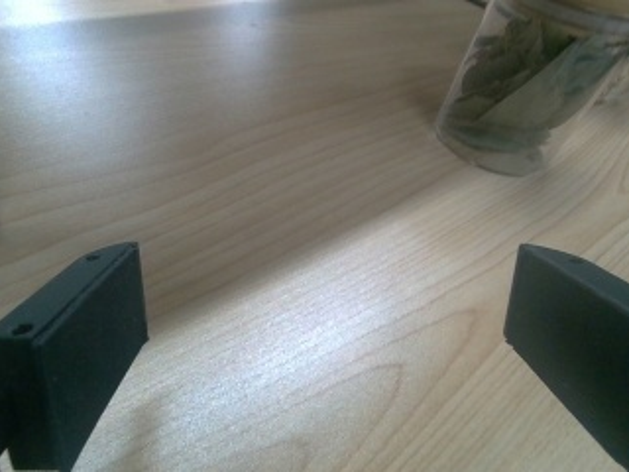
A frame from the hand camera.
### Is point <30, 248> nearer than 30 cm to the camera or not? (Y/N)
Y

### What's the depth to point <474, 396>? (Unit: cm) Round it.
14 cm

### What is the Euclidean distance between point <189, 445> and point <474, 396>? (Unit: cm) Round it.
9 cm

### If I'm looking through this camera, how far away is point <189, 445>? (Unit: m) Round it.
0.11 m

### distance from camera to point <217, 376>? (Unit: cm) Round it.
12 cm

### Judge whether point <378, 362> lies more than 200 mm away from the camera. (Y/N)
N

